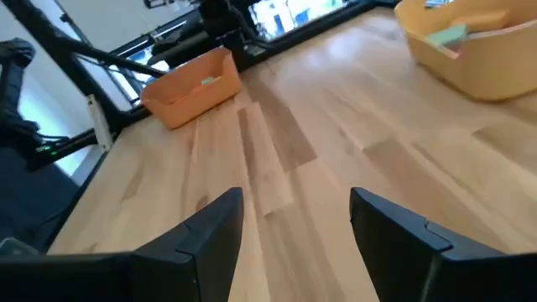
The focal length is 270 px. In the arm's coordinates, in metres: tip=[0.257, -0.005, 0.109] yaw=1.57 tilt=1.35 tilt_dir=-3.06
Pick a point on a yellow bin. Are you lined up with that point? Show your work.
Yellow bin: pixel (489, 70)
Going straight down, the gripper lands: below the picture
Error right in the picture: about 0.177 m
Error up in the picture: about 0.174 m
Picture right, in the arm's axes = (cos(yaw), sin(yaw)) = (cos(1.57), sin(1.57)) = (0.001, 1.000)
Picture up, in the arm's axes = (-sin(yaw), cos(yaw)) = (-1.000, 0.001)
Move = error right * picture right + error up * picture up = 0.177 * (0.001, 1.000) + 0.174 * (-1.000, 0.001) = (-0.174, 0.177) m
New position = tip + move = (0.257, -0.005) + (-0.174, 0.177) = (0.083, 0.172) m
Length of the move = sqrt((-0.174)^2 + 0.177^2) = 0.248 m
Lined up (within 0.02 m)? 0.248 >= 0.02, so no
